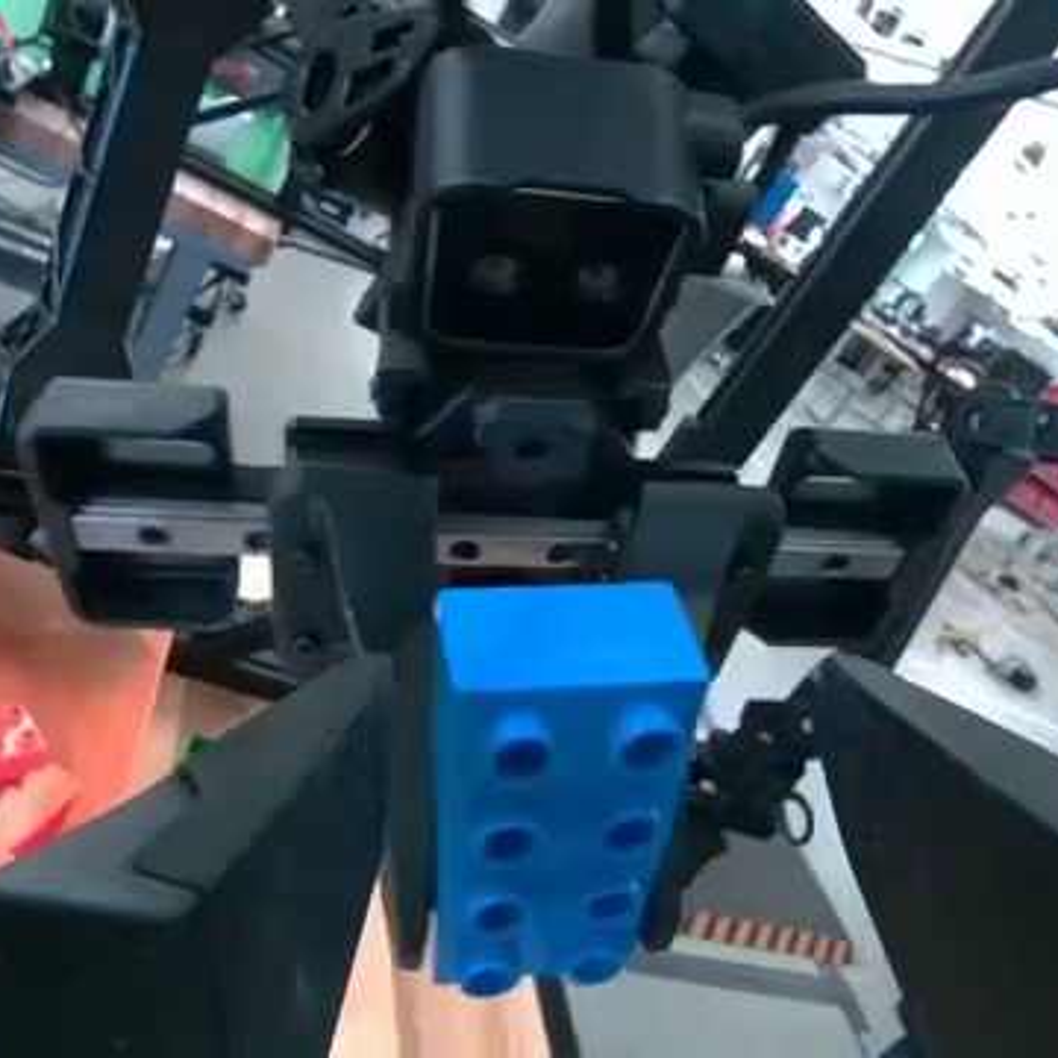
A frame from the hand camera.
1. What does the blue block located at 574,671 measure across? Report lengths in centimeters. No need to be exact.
3
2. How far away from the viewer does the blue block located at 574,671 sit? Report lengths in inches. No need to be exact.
4
